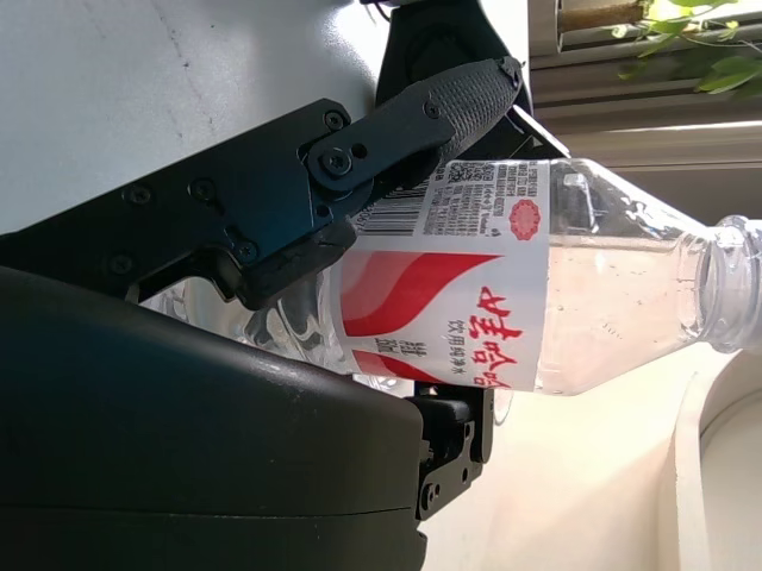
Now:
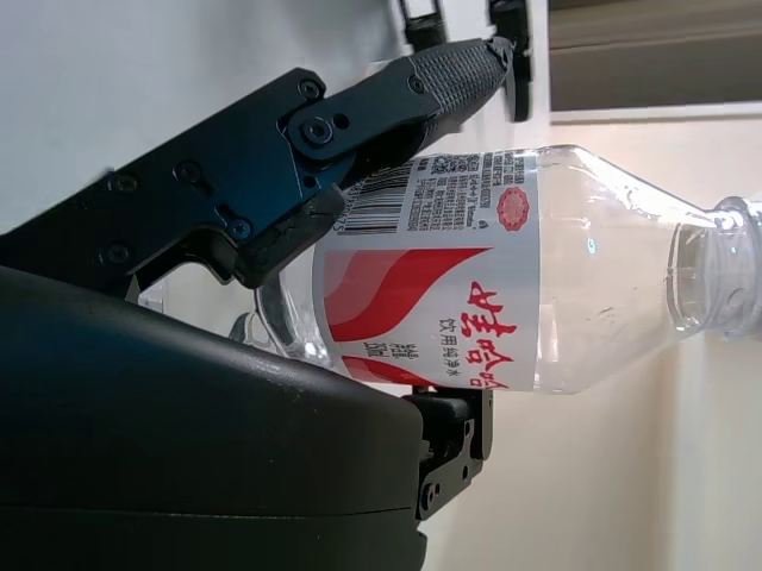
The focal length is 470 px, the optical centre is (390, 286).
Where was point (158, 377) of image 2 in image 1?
on the gripper
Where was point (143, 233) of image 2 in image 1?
on the gripper
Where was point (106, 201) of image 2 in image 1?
on the gripper
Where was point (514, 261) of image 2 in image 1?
moved
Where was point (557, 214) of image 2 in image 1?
moved
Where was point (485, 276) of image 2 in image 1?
moved
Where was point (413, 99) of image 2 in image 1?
moved
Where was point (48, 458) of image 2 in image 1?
on the gripper
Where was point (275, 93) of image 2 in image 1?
on the gripper
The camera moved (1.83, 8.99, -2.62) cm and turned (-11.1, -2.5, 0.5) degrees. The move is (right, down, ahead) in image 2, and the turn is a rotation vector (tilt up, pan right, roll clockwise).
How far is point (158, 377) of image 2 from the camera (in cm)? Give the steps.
Match in image 1: it moves with the camera, so can't triangulate
Depth ≈ 5.3 cm
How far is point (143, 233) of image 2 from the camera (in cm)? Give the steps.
Match in image 1: it moves with the camera, so can't triangulate
Depth ≈ 6.9 cm
